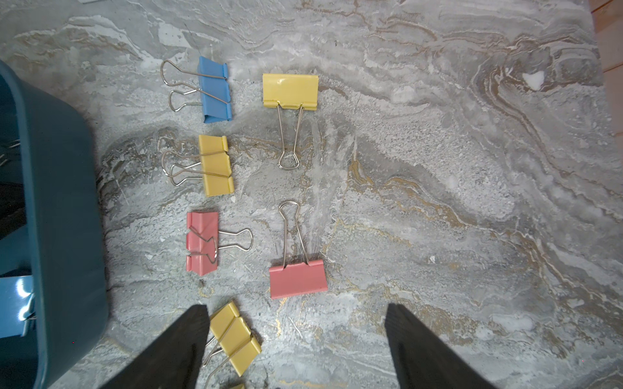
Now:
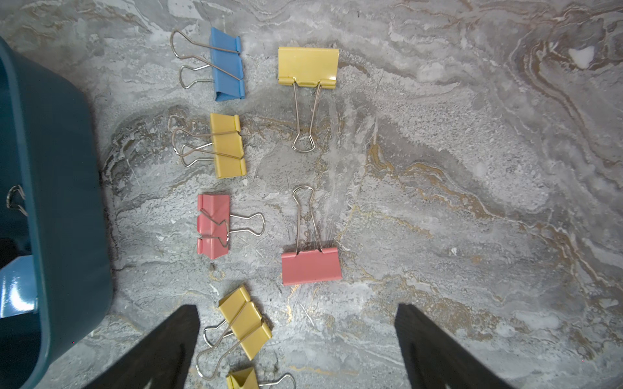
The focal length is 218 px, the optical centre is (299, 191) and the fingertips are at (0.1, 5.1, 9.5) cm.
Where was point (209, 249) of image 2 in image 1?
[198, 265]
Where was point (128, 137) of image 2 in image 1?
[118, 158]
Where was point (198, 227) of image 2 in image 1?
[187, 245]
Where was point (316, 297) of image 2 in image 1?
[304, 309]
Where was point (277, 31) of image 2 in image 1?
[261, 58]
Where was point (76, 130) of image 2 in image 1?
[72, 150]
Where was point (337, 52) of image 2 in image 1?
[317, 77]
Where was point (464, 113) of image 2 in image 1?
[435, 131]
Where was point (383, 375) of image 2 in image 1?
[371, 384]
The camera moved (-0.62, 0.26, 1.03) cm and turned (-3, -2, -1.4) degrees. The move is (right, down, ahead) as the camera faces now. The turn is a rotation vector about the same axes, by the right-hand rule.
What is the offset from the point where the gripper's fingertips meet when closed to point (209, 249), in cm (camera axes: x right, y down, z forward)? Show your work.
Same point in image 1: (198, 265)
Lens distortion: small
Corrected for the turn = (198, 265) rotated by (3, 2, 1.4) degrees = (207, 249)
Shift in x = 207 − 209 = -2 px, too small to triangulate
Estimated depth ≈ 18.7 cm
Right of the camera ≈ -7.7 cm
Down from the camera ≈ 4.6 cm
Offset = (right, down, depth) − fingertips = (-7.7, 4.6, 18.7) − (0.1, 5.1, 9.5) = (-7.8, -0.5, 9.2) cm
Between the fingers? no
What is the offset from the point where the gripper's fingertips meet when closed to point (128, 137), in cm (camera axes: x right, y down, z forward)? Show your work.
Same point in image 1: (118, 158)
Lens distortion: small
Corrected for the turn = (118, 158) rotated by (3, 2, 1.4) degrees = (130, 143)
Shift in y = 143 − 137 = 6 px, too small to triangulate
Estimated depth ≈ 20.6 cm
Right of the camera ≈ -16.1 cm
Down from the camera ≈ -4.8 cm
Offset = (right, down, depth) − fingertips = (-16.1, -4.8, 20.6) − (0.1, 5.1, 9.5) = (-16.2, -9.9, 11.1) cm
Between the fingers? no
